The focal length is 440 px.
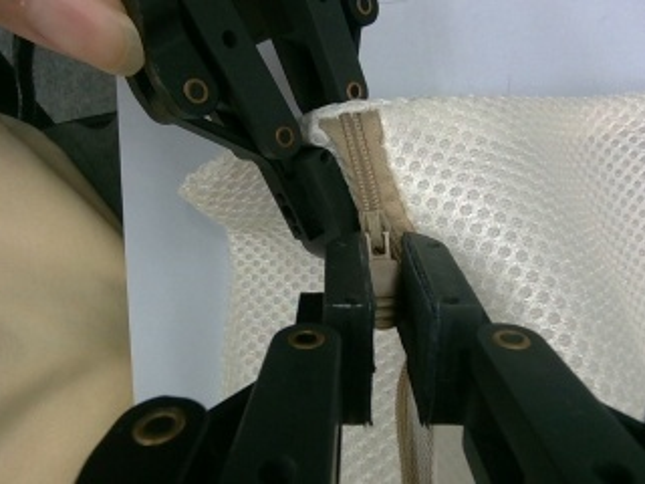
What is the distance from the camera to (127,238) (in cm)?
18.3

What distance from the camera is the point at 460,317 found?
69 millimetres

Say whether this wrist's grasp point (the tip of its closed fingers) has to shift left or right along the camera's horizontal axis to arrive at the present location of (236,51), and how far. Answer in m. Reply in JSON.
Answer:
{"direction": "left", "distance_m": 0.033}

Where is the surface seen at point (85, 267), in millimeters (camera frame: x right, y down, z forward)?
(-110, 12, 209)

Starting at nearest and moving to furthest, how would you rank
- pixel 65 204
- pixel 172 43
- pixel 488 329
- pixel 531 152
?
pixel 488 329, pixel 172 43, pixel 531 152, pixel 65 204

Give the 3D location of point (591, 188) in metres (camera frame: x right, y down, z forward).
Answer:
(0.099, -0.020, 0.156)

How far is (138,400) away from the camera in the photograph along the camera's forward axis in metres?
0.175

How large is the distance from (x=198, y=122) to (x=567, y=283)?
0.348 ft

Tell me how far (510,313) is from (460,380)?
35 millimetres

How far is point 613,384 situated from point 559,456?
0.220ft

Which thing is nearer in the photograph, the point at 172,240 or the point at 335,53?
the point at 335,53

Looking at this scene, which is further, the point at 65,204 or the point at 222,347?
the point at 65,204

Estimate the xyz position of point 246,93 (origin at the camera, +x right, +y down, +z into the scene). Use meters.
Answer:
(-0.016, -0.032, 0.096)

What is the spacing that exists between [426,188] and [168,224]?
0.121 meters

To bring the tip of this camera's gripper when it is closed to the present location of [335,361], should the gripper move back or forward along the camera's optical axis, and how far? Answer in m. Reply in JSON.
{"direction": "back", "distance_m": 0.050}

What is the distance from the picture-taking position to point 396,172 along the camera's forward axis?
0.095m

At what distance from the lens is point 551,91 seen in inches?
6.78

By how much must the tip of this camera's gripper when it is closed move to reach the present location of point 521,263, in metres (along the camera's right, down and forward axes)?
(0.031, -0.002, -0.013)

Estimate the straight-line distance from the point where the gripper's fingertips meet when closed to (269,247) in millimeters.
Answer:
63

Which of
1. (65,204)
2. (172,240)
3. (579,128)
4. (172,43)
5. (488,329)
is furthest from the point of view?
(65,204)

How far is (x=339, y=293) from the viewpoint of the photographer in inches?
2.96

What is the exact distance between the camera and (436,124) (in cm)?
9.5

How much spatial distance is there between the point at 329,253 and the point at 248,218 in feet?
0.256

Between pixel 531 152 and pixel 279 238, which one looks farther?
pixel 279 238

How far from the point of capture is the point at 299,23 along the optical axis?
0.111 m

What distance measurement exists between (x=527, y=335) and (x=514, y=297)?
0.035 meters

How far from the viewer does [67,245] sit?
0.209m
